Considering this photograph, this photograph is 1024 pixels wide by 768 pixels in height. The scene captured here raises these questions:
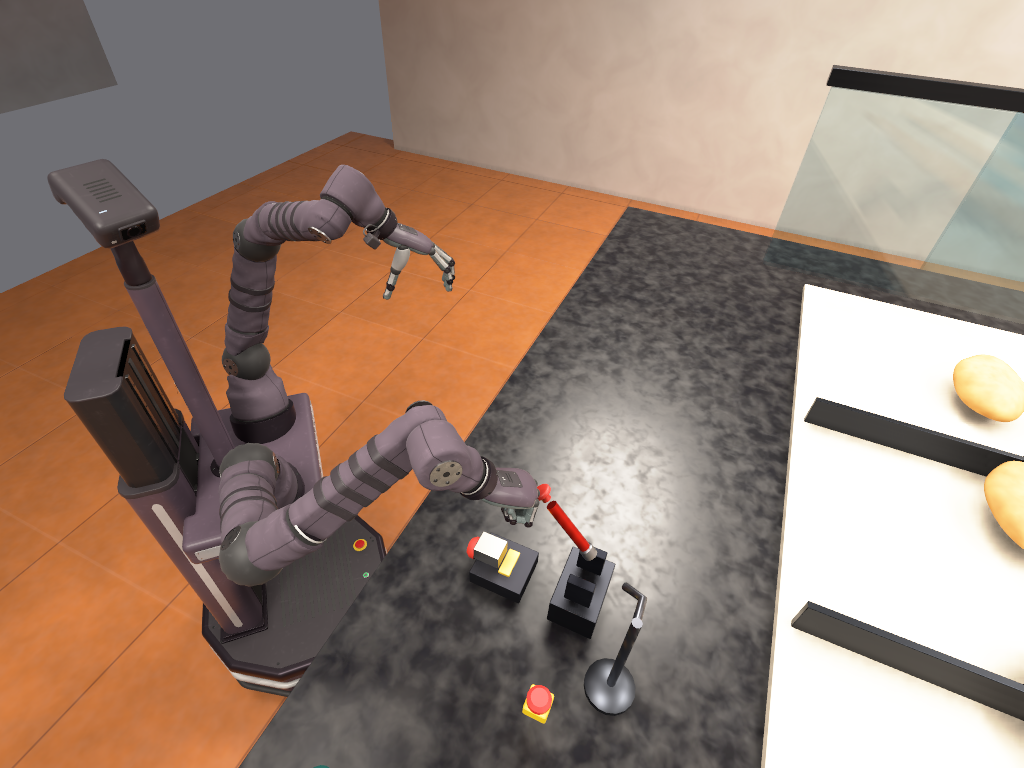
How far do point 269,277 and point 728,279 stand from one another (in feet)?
5.129

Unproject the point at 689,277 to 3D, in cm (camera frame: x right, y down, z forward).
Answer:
(65.9, -39.5, 200.4)

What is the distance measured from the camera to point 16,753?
5.397 ft

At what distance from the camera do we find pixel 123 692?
1778mm

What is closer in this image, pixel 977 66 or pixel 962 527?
pixel 962 527

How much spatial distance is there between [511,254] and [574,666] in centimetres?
337.3

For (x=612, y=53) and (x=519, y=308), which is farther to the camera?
(x=612, y=53)

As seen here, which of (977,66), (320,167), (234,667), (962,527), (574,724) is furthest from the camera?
(320,167)

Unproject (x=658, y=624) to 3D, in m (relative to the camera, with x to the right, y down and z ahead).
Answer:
(0.283, 0.465, 1.043)

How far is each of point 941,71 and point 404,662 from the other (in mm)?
4624

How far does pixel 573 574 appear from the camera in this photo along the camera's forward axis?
1.038 meters

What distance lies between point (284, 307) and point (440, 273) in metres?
1.047

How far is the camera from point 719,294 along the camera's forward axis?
1925 millimetres

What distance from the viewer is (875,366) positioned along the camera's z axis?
1.623 metres

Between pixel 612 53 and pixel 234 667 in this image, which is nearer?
pixel 234 667

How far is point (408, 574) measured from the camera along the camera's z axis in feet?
3.607

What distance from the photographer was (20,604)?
6.487 ft

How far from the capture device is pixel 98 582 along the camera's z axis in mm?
2049

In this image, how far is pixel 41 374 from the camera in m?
2.877

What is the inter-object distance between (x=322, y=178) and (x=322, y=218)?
14.703 feet

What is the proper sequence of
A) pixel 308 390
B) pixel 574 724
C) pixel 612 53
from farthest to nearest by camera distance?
pixel 612 53 → pixel 308 390 → pixel 574 724

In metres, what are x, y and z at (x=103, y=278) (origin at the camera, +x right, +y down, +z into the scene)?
(-2.705, -0.699, 3.575)

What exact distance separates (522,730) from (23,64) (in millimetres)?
8400
